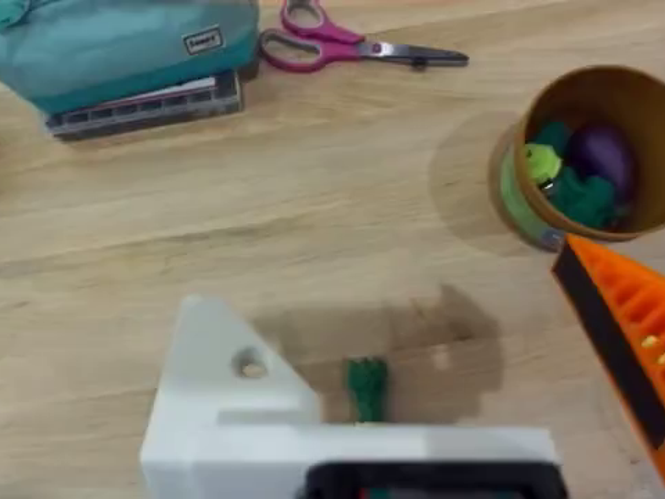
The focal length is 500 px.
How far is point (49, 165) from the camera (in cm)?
53.7
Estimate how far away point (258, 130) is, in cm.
53.7
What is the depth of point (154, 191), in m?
0.522
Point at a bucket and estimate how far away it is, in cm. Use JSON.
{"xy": [604, 154], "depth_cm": 45.7}
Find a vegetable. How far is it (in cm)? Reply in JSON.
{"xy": [365, 388], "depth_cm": 43.9}
